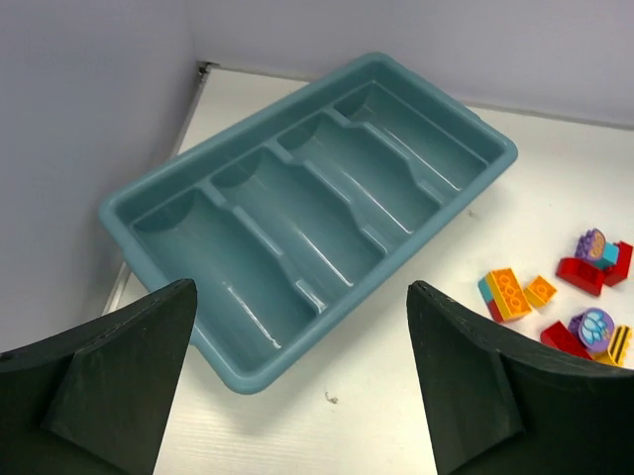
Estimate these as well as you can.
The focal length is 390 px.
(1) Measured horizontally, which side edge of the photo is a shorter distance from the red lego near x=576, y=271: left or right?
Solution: right
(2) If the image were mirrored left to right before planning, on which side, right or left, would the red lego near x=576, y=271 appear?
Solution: left
